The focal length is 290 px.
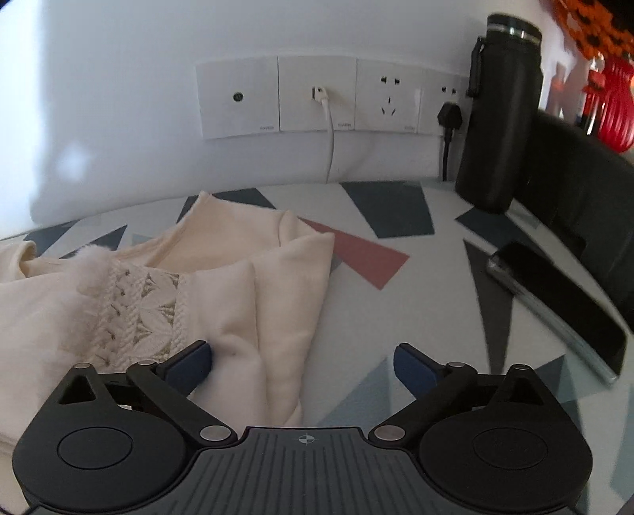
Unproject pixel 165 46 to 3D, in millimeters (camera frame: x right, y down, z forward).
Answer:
(-147, -242, 218)

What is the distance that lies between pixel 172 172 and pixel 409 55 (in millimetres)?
318

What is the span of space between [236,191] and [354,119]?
0.164 metres

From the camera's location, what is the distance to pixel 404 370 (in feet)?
0.396

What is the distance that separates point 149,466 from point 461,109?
43.9cm

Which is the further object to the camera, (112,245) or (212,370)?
(112,245)

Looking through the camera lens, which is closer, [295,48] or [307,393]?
[307,393]

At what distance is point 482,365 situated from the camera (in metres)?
0.162

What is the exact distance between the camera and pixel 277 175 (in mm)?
341

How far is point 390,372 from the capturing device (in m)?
0.164

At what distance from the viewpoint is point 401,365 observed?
122 millimetres

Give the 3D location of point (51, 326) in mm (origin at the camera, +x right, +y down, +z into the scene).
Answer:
(-128, 26, 108)

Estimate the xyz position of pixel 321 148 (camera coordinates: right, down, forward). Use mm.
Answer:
(21, -149, 329)

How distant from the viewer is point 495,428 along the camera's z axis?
0.050 metres

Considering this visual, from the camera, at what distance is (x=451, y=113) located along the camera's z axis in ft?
1.000

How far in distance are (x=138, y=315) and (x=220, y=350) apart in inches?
2.11

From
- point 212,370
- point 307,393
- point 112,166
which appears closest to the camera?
point 212,370

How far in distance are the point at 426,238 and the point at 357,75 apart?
200 mm

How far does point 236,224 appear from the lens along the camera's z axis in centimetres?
22.8

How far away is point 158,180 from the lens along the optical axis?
1.029 feet

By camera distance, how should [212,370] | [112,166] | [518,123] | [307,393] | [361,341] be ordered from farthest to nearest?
[112,166] > [518,123] > [361,341] > [307,393] > [212,370]

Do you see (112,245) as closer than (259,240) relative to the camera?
No

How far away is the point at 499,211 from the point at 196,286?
0.353m
